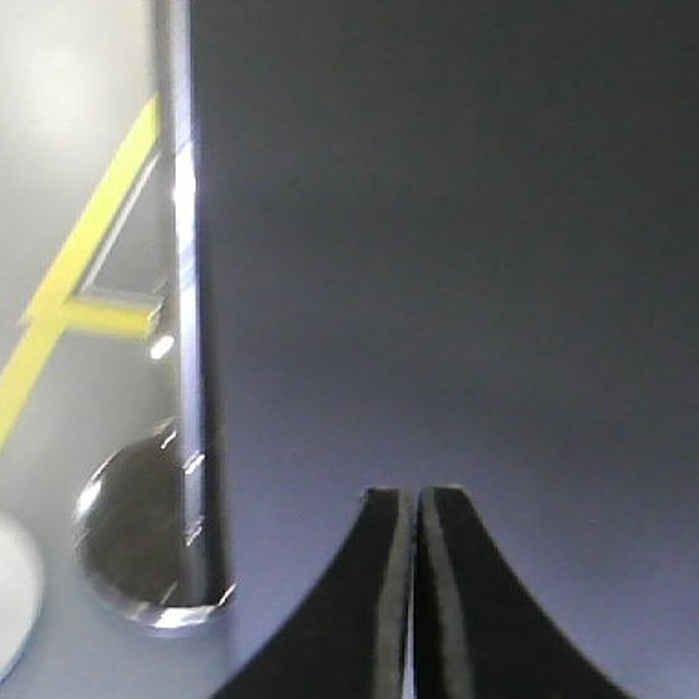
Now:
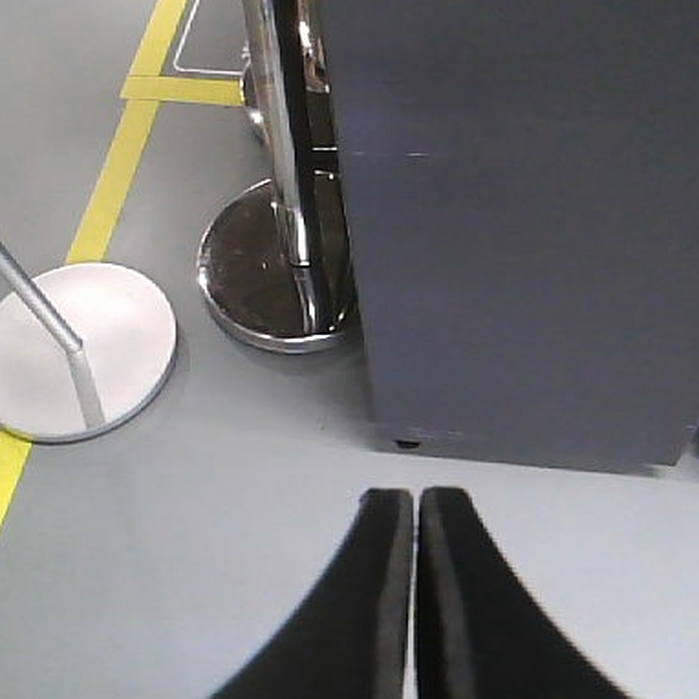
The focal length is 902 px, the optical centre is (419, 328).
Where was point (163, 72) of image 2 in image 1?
[72, 296]
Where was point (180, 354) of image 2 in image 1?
[39, 626]
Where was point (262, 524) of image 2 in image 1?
out of view
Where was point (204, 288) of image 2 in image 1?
[77, 550]
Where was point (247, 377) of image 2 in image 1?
[113, 659]
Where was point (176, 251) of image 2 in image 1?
[53, 501]
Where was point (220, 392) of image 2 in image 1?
[79, 676]
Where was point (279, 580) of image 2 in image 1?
out of view
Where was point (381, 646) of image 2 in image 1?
on the gripper
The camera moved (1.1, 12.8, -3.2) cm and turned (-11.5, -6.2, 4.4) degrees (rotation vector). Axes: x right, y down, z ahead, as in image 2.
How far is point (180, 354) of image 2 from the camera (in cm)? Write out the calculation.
Match in image 1: (39, 626)
Lens distortion: small
Corrected for the turn = (39, 626) rotated by (11.5, 6.2, -4.4) degrees = (179, 450)
Disparity in y = 450 - 354 = 96 px
Pixels from centre = 450 - 328 = 122 px
Depth = (focal length · move down - pixels from centre · move ahead) / disparity = (902 · 12.8 - 122 · (-3.2)) / 96 = (11545.6 - (-390.4)) / 96 = 11936 / 96 = 124.3 cm
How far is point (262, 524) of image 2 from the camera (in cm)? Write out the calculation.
Match in image 1: out of view, so can't triangulate
Depth by eye ≈ 112.5 cm
